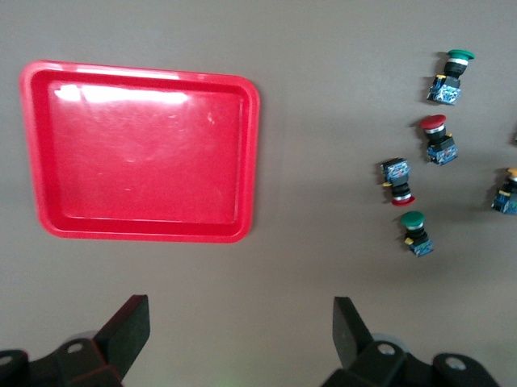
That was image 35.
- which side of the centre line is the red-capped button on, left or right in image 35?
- Right.
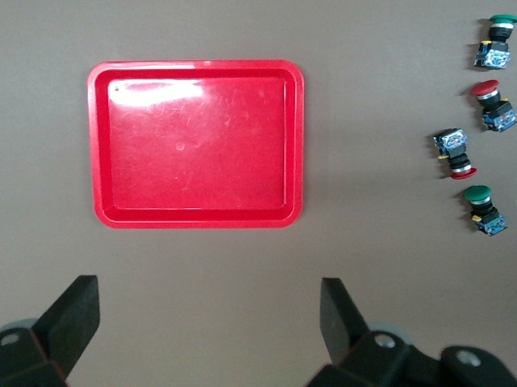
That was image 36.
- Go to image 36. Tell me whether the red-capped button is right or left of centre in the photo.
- Right.
